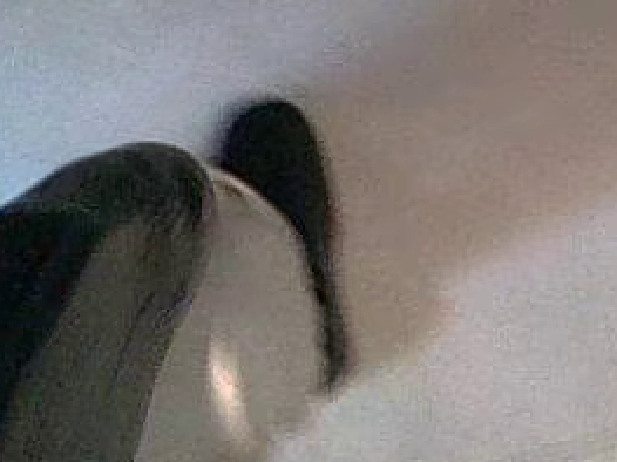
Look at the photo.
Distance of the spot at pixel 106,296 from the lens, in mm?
81mm.
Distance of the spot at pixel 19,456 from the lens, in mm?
69mm.
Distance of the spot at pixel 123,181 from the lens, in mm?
92mm.
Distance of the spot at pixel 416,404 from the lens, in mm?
674mm.
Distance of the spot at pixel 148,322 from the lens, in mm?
93mm.
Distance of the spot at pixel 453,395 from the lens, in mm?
670mm.
